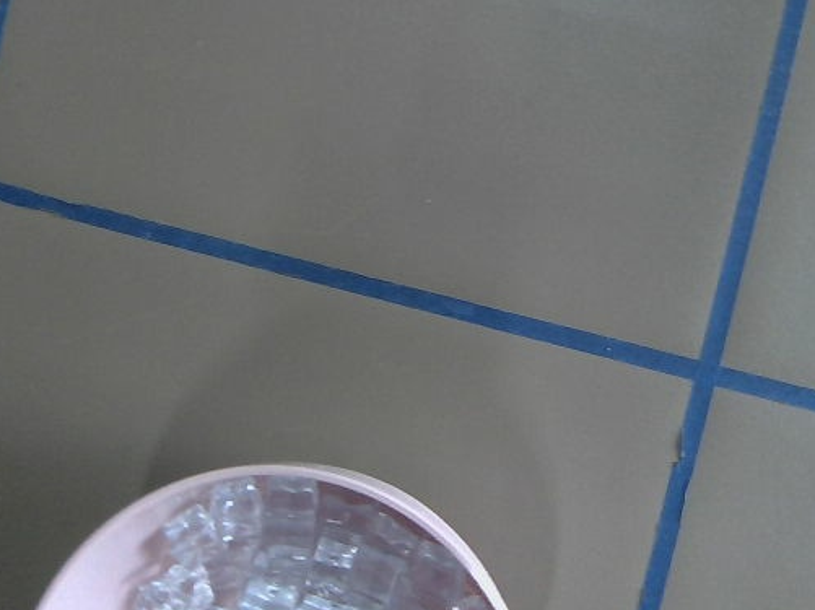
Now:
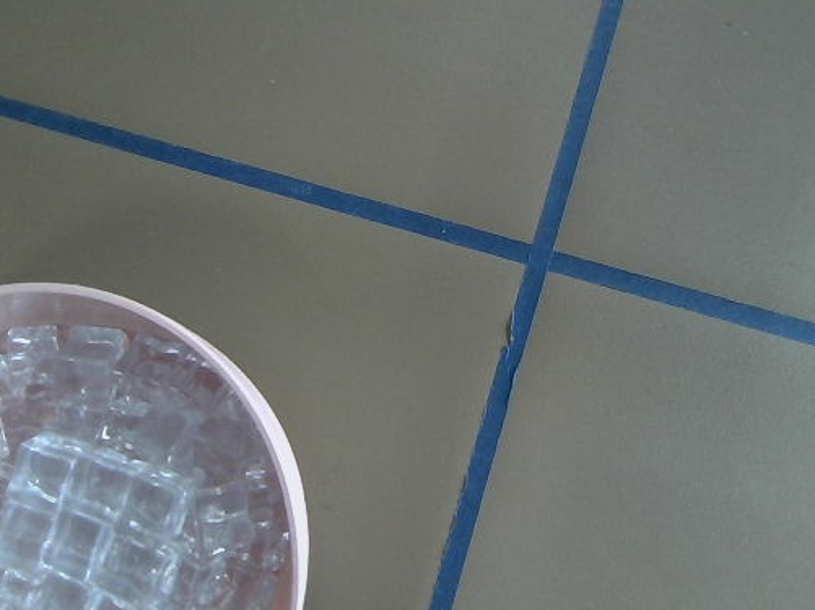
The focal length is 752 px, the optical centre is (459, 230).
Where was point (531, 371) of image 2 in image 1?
[703, 487]
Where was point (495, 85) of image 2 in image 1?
[653, 199]
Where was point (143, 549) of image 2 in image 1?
out of view
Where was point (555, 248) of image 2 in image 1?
[722, 363]
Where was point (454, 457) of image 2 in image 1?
[631, 572]
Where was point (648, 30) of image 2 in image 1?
[808, 138]
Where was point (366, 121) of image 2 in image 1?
[524, 239]
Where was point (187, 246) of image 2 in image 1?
[353, 369]
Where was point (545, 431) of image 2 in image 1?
[720, 545]
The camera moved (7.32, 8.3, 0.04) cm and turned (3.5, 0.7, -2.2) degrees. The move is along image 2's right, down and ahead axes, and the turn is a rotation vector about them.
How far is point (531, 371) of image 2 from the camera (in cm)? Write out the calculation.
In image 1: (703, 487)
Lens distortion: small
Without the rotation = (703, 487) rotated by (-3.5, -0.7, 2.2) degrees = (687, 548)
Shift in y = 548 − 371 = 177 px
Pixels from centre = 548 − 230 = 318 px
Depth = (focal length × move down − pixels from centre × move ahead) / shift = (752 × 8.3 − 318 × 0.04) / 177 = (6241.6 − 12.72) / 177 = 6228.88 / 177 = 35.2 cm
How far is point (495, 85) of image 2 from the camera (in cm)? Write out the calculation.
In image 1: (653, 199)
Lens distortion: small
Without the rotation = (653, 199) rotated by (-3.5, -0.7, 2.2) degrees = (643, 252)
Shift in y = 252 − 85 = 167 px
Pixels from centre = 252 − 230 = 22 px
Depth = (focal length × move down − pixels from centre × move ahead) / shift = (752 × 8.3 − 22 × 0.04) / 167 = (6241.6 − 0.88) / 167 = 6240.72 / 167 = 37.4 cm
